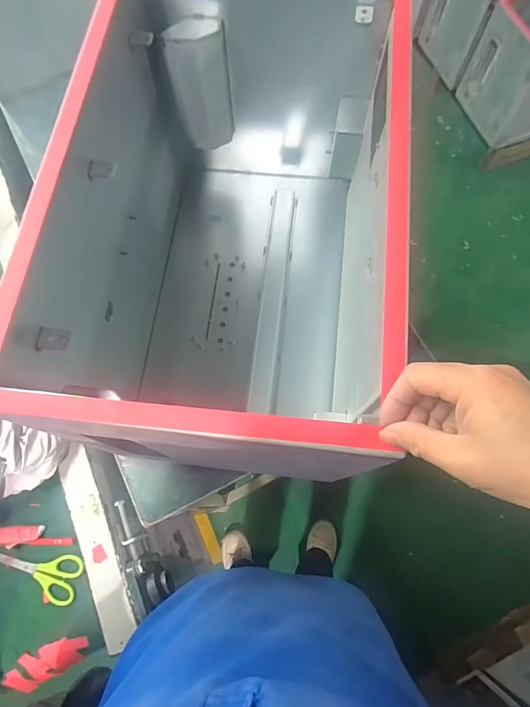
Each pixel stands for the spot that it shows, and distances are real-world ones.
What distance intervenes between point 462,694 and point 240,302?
1.159 meters

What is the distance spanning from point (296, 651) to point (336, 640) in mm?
53

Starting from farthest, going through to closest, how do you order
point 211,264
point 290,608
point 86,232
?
point 211,264 > point 86,232 > point 290,608

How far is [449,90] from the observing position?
5.577 ft

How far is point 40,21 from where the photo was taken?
28.62 inches

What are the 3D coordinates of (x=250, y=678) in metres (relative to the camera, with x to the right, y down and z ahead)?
(-0.009, 0.207, 0.223)

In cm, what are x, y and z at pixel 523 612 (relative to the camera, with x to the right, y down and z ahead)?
(71.2, 71.6, 98.9)

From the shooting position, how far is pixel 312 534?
1.114 meters

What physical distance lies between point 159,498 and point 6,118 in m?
0.818

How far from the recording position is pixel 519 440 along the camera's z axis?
0.568 feet

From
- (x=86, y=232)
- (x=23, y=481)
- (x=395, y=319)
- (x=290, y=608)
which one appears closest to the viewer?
(x=395, y=319)

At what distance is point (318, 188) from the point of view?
0.689m

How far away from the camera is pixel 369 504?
46.18 inches

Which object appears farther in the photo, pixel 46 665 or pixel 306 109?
pixel 306 109

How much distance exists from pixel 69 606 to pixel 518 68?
1894mm

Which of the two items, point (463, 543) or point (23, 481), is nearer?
point (23, 481)

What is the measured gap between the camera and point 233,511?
1.182 meters

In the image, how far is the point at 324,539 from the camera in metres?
1.115

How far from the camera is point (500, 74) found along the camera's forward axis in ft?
4.719

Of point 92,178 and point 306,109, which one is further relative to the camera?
point 306,109

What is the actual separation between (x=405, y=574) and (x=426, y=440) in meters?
1.142

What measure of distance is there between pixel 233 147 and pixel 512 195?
1.407 m

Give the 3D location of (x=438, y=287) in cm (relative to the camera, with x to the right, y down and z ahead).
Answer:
(65.9, -23.9, 149.2)
